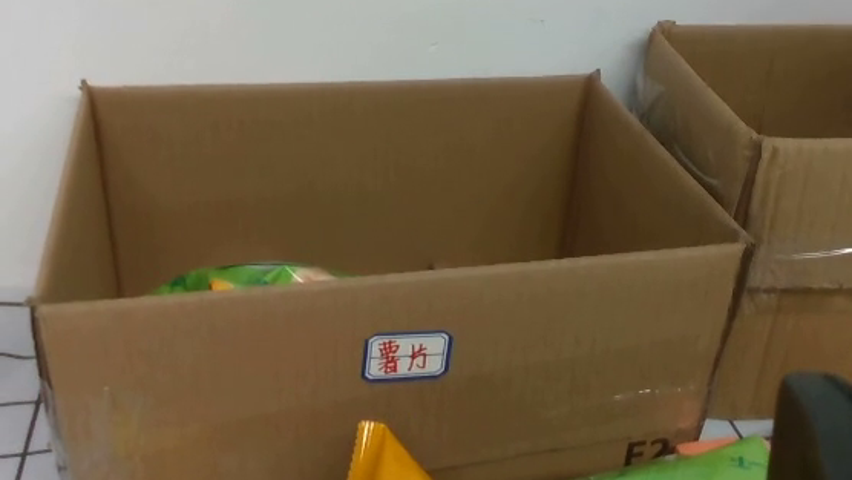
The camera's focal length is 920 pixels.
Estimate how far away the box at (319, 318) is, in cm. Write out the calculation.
Physical span ≈ 30.5 cm
Endpoints: (36, 324), (728, 311)
Span in the image = √((728 − 36)² + (324 − 311)²) = 692 px
Depth = focal length × physical span ÷ span in the image = 920 × 30.5 ÷ 692 = 40.5 cm
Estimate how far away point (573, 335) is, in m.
0.427
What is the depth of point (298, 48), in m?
0.565
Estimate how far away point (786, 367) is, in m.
0.533
